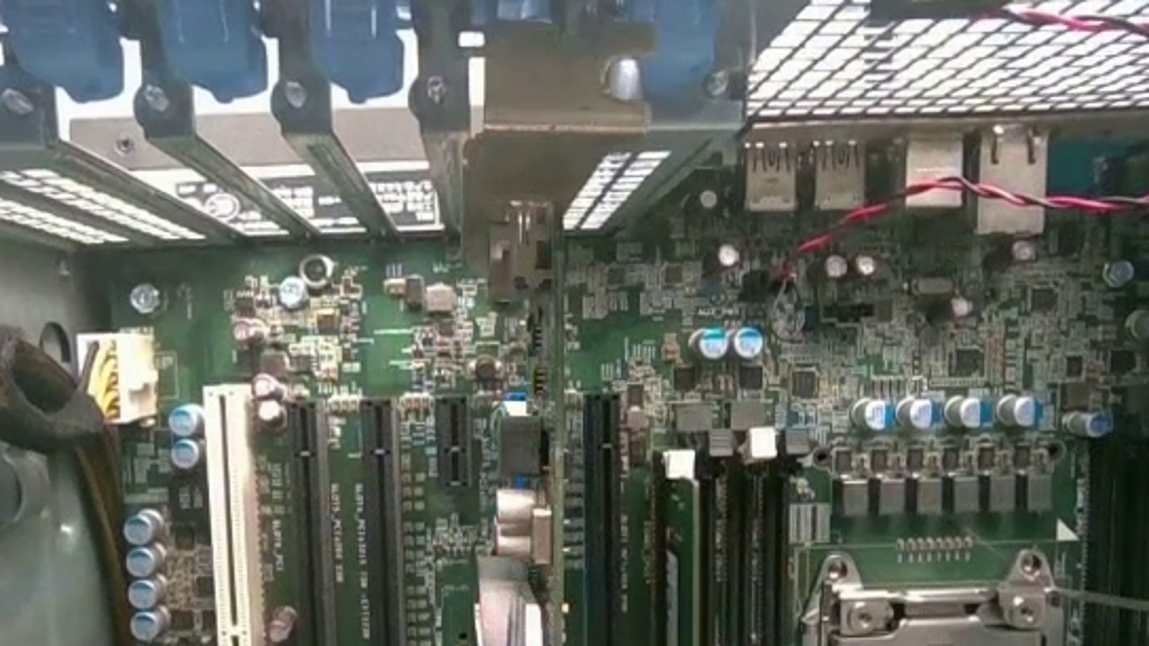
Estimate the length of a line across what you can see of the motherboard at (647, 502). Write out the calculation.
True span ≈ 27.4 cm
Edge pixels: (125, 452), (1082, 544)
Span in the image = √((1082 − 125)² + (544 − 452)²) = 961 px
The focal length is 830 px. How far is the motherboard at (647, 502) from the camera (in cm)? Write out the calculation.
Depth = focal length × true span / span in the image = 830 × 27.4 / 961 = 23.7 cm
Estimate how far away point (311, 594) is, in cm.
23.6
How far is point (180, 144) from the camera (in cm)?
12.8
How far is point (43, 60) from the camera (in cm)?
11.0
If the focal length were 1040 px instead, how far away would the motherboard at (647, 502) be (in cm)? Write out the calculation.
Depth = focal length × true span / span in the image = 1040 × 27.4 / 961 = 29.7 cm
